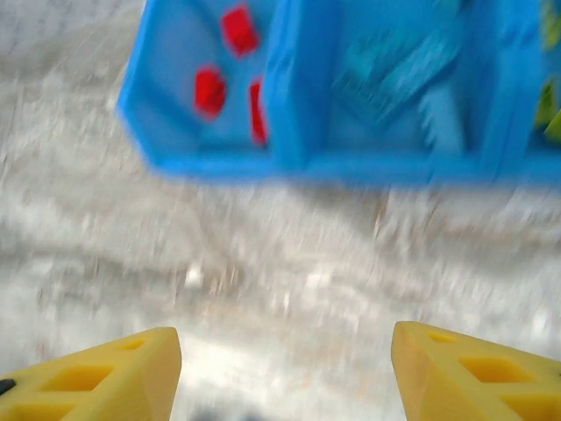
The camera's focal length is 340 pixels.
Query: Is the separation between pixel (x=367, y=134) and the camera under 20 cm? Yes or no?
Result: No.
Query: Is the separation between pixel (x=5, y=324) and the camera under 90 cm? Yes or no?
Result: Yes.
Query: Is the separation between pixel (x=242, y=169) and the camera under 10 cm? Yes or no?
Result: No.
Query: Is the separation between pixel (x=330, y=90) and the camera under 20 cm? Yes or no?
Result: No.
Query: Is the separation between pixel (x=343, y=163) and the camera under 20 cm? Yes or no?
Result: No.
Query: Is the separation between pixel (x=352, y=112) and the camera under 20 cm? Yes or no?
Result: No.
